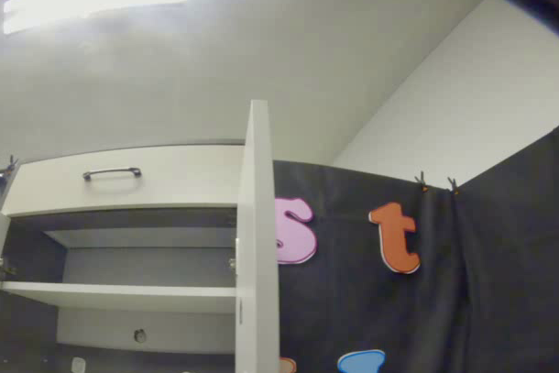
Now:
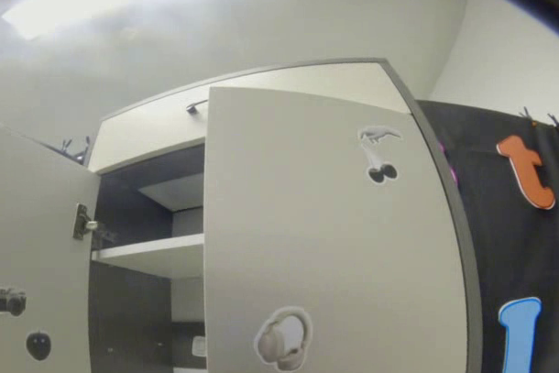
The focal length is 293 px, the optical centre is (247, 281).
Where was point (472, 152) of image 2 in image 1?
[340, 219]
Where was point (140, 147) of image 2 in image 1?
[45, 200]
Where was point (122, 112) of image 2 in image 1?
[40, 159]
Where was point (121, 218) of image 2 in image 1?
[21, 257]
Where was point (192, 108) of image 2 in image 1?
[89, 175]
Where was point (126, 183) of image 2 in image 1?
[31, 227]
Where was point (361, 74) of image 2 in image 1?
[228, 160]
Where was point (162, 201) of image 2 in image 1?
[61, 241]
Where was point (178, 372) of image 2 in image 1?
out of view
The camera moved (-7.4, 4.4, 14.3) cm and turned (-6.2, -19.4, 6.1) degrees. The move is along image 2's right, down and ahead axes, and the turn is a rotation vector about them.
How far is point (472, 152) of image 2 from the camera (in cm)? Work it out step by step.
Match in image 1: (340, 219)
Lens distortion: too large to triangulate
Depth ≈ 54.7 cm
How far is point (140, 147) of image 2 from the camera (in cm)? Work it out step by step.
Match in image 1: (45, 200)
Lens distortion: too large to triangulate
Depth ≈ 40.4 cm
